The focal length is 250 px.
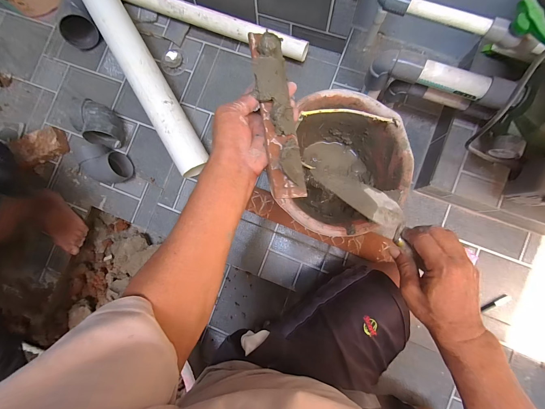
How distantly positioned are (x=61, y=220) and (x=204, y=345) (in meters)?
0.56

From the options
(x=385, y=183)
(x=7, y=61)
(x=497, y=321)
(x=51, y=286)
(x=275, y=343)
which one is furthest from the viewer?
(x=7, y=61)

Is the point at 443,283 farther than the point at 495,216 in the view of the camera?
No

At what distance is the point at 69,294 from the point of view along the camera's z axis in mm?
742

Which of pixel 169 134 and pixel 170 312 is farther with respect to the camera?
pixel 169 134

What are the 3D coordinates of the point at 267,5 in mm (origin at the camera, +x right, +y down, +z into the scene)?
(-12, -531, 666)

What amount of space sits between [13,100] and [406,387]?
151.8 cm

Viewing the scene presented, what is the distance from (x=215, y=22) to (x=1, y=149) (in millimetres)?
645

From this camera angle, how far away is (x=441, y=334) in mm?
296

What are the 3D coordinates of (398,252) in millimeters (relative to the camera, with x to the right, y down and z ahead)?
(181, 69, 360)

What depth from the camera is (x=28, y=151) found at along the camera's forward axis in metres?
0.74

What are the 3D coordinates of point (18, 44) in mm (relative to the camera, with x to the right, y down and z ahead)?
(-853, -535, 838)

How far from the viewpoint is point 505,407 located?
259 mm

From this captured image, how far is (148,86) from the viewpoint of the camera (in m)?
0.65

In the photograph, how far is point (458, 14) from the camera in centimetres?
38.5

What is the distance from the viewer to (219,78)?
748 mm

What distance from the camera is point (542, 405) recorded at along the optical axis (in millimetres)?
605

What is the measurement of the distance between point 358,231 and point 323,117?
0.28 metres

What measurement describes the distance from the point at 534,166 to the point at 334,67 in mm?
511

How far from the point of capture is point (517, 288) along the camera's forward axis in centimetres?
62.4

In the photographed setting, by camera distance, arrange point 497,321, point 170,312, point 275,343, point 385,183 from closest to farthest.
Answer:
point 170,312 → point 275,343 → point 385,183 → point 497,321

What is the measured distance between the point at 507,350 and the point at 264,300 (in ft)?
2.07
